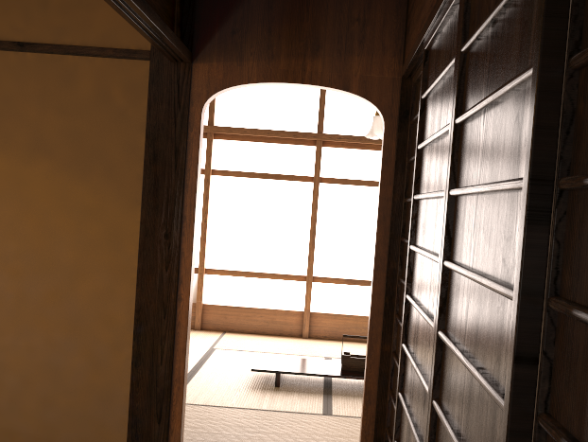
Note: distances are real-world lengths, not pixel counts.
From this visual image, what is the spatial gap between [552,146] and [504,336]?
0.38 metres

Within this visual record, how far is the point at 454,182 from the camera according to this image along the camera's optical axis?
2.27 metres

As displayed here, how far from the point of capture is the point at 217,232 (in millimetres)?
12556

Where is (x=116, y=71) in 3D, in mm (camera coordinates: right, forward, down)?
(-891, 4262, -750)

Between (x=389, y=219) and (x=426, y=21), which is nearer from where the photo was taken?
(x=426, y=21)

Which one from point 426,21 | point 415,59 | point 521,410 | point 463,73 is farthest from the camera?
point 415,59

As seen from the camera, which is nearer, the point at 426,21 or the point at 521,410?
the point at 521,410

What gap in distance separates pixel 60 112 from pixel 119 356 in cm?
127

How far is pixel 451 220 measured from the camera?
2.27 meters

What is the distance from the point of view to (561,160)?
4.42ft

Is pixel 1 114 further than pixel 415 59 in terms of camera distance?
Yes

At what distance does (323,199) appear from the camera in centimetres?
1264

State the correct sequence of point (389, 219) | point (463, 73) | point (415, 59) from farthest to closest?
point (389, 219)
point (415, 59)
point (463, 73)

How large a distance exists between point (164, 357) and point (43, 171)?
3.68ft

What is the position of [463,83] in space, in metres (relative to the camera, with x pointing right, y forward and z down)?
(0.46, 2.27, -0.37)

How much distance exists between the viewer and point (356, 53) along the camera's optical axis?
13.8 ft

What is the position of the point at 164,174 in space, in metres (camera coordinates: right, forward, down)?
(-0.66, 4.25, -0.23)

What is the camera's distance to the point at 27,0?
427 cm

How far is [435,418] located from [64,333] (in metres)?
2.55

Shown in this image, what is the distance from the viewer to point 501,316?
157 centimetres

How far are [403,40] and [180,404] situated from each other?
2157 millimetres

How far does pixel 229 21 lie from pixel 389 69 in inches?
32.8

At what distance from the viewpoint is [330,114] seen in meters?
12.7
